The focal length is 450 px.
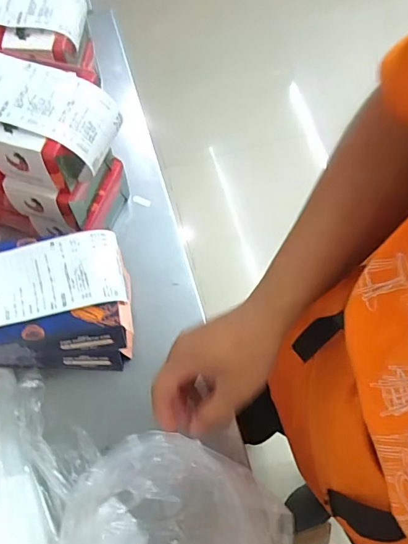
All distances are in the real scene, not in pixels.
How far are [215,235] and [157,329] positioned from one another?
51.33 inches

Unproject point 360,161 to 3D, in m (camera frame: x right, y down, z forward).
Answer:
(0.135, -0.093, 0.411)

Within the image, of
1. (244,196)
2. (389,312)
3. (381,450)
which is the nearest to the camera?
(381,450)

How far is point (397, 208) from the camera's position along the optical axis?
41.3 cm

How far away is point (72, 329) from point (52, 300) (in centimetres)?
3.6

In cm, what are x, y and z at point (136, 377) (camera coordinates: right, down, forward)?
(-8.9, 13.9, 56.9)

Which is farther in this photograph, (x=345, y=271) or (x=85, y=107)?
(x=85, y=107)

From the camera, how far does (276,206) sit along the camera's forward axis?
1.89 metres

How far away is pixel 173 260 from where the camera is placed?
0.62 metres

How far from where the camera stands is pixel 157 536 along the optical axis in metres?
0.44

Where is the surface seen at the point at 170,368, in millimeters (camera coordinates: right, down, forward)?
(-29, 85, 383)

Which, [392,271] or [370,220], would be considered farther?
[370,220]

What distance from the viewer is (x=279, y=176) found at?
6.053 feet

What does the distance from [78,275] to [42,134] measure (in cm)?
14.1

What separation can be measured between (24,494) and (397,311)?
0.42 m

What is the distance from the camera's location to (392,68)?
36.5 centimetres

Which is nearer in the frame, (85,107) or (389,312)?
(389,312)

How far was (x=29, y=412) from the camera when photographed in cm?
49.1

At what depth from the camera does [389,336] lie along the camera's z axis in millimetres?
329

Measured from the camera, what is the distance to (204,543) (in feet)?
1.44

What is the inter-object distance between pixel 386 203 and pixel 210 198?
1.42 meters

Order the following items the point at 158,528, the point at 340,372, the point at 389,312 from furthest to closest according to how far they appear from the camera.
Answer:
1. the point at 158,528
2. the point at 340,372
3. the point at 389,312

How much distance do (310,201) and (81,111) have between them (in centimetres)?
24.6
